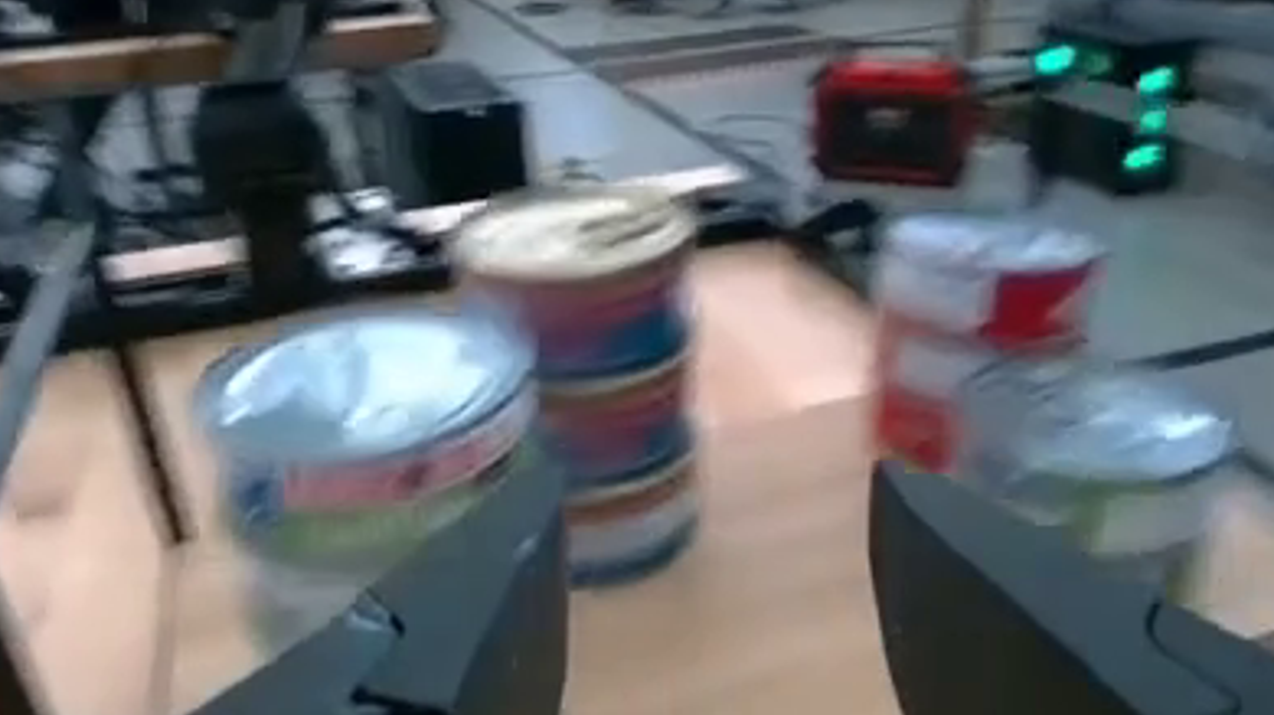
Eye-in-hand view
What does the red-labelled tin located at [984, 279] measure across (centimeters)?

8.1 cm

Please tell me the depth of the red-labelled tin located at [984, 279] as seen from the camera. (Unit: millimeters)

421 mm

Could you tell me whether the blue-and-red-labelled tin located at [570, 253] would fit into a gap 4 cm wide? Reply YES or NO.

NO

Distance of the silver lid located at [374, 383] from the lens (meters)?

0.283 m

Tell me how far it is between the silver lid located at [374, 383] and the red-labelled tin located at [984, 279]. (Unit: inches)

10.0 in

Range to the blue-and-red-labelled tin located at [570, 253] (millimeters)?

358 mm

